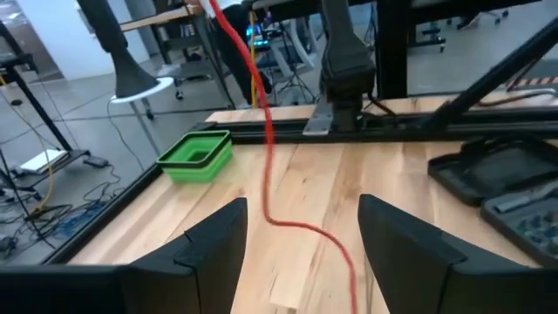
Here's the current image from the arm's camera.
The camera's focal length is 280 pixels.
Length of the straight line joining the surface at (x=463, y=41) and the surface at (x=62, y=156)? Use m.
4.11
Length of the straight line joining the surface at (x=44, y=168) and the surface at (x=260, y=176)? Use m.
2.56
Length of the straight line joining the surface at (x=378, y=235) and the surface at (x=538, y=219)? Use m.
0.31
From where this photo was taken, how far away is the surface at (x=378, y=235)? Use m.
0.09
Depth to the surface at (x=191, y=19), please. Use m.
2.32
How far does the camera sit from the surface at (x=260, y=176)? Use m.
0.50
